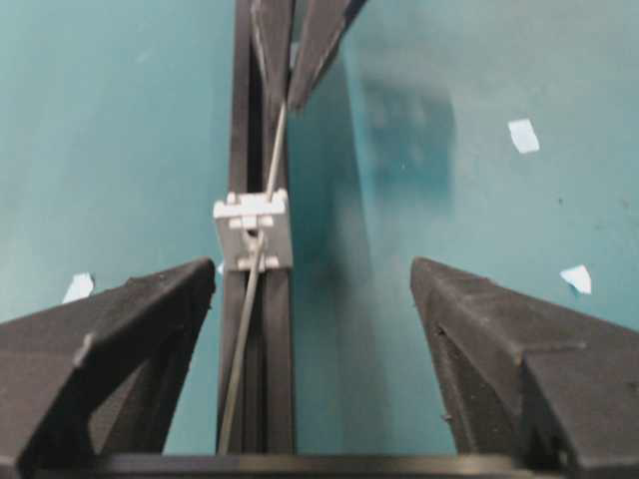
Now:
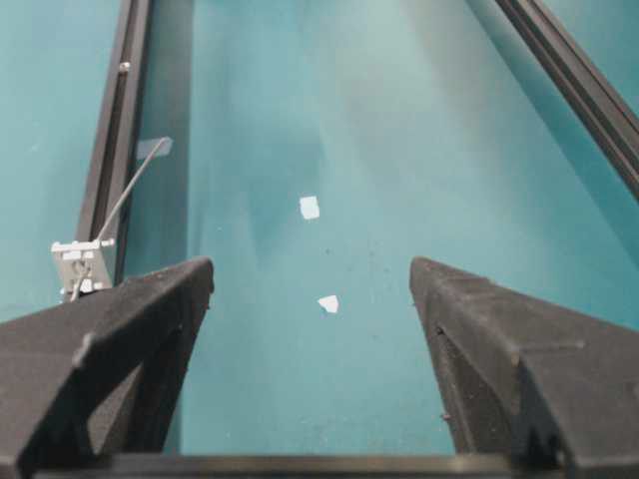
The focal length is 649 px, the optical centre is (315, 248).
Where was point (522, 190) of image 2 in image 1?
out of view
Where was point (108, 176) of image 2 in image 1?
[258, 95]
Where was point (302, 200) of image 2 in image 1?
[511, 125]
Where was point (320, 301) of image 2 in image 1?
[565, 275]
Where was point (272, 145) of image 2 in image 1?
[456, 48]
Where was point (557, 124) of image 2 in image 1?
out of view
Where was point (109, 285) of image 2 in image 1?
[288, 262]
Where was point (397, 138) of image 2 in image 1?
[629, 36]
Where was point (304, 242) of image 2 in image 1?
[525, 187]
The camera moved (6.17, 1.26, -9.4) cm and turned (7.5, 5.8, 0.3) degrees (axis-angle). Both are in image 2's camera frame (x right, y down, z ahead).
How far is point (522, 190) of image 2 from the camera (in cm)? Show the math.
Same point in image 1: out of view, so can't triangulate
Depth by eye ≈ 39.1 cm
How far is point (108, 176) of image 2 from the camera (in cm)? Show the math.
Same point in image 1: (258, 95)
Lens distortion: small
Without the rotation = (258, 95) rotated by (-7.5, -5.8, -0.3) degrees = (192, 182)
Shift in x = 192 − 108 = 84 px
Pixels from centre = 192 − 315 = -123 px
Depth = (focal length × move right − pixels from centre × move ahead) ÷ shift = (649 × 6.17 − (-123) × (-9.4)) ÷ 84 = (4004.33 − 1156.2) ÷ 84 = 2848.13 ÷ 84 = 33.9 cm
